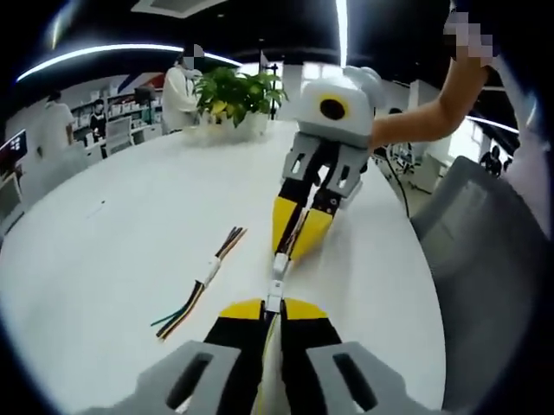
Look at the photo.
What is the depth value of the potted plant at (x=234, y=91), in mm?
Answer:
546mm, roughly.
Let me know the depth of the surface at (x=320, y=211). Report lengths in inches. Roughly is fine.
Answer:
Approximately 6in.
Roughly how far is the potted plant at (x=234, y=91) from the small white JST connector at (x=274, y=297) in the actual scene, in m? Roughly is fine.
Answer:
Estimated: 0.68m.
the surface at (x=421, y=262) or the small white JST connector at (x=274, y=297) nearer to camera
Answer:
The small white JST connector at (x=274, y=297) is the nearer one.
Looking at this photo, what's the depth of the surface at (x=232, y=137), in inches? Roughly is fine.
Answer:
I'd estimate 26in.
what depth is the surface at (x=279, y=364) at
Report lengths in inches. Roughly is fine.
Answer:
The camera is 4in from the surface at (x=279, y=364).
